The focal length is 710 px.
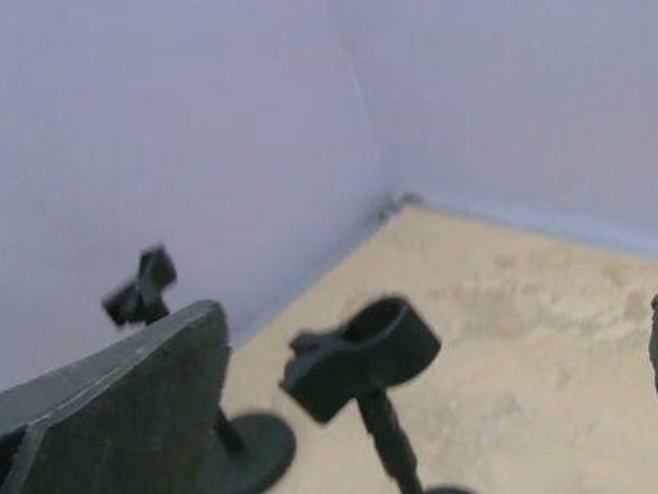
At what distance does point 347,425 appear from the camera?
720 mm

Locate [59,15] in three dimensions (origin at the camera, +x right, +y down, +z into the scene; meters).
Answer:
(-0.266, -0.233, 0.757)

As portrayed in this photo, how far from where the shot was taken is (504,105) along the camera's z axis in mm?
833

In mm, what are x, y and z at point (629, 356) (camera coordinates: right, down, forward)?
(290, 107, 657)

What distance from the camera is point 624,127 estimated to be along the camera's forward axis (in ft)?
2.377

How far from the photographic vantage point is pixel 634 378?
0.635 meters

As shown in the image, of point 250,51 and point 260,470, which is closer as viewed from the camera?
point 260,470

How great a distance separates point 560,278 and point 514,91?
8.86 inches

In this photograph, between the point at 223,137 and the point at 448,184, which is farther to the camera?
the point at 448,184

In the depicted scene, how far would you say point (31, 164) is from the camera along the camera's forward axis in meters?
0.772

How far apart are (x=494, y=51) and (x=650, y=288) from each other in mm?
319

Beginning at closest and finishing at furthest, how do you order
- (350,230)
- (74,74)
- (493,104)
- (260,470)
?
(260,470)
(74,74)
(493,104)
(350,230)

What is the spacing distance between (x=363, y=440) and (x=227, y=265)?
1.097 ft

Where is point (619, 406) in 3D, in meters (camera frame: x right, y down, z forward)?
(0.262, 0.145, 0.616)

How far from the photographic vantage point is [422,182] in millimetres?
1035

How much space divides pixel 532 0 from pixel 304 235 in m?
0.452

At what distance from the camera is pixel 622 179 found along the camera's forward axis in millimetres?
765

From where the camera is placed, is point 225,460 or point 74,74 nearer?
point 225,460

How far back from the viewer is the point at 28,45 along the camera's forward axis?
0.744m

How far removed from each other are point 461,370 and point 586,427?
0.491 ft

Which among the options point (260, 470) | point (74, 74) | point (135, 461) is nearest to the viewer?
point (135, 461)

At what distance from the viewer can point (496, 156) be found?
896 mm

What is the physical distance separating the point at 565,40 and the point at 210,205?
1.529 ft
